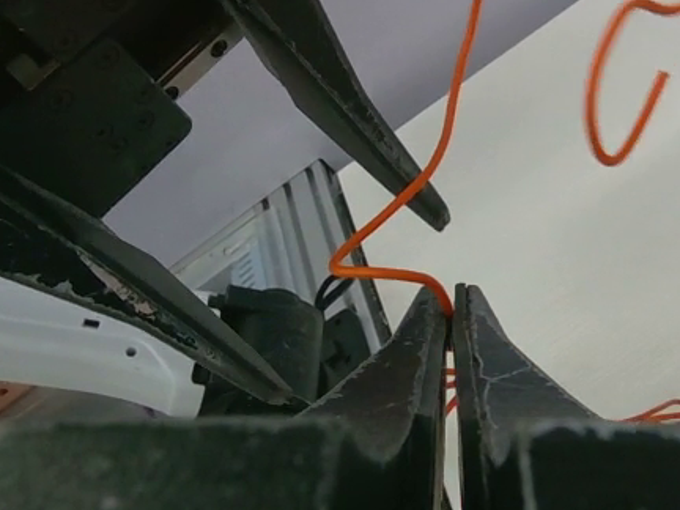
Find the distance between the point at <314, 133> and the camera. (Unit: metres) 0.718
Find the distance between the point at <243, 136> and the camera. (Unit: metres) 0.707
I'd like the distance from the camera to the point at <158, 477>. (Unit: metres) 0.035
